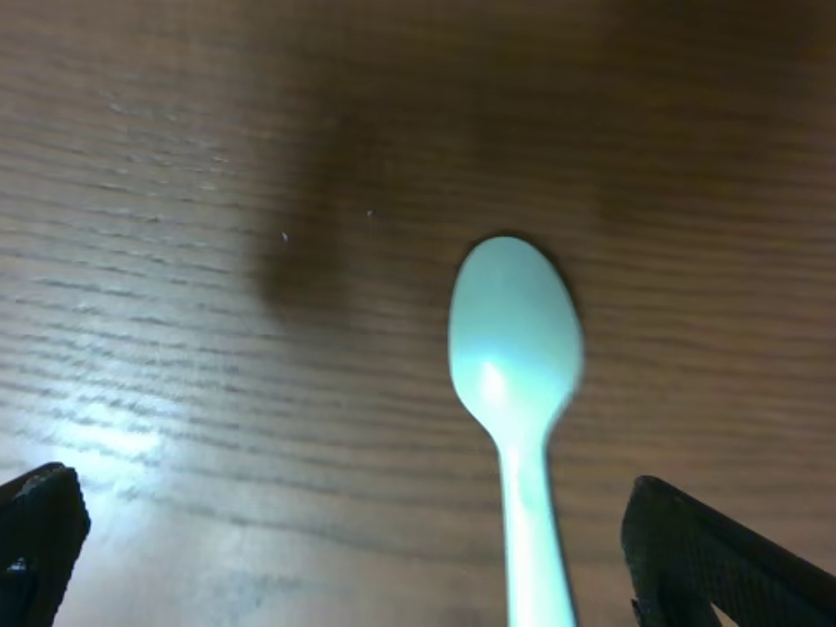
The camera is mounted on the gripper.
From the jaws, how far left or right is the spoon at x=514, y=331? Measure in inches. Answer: It's 1.7 in to the right.
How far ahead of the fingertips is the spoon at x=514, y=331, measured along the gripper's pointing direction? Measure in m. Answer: 0.057 m forward.
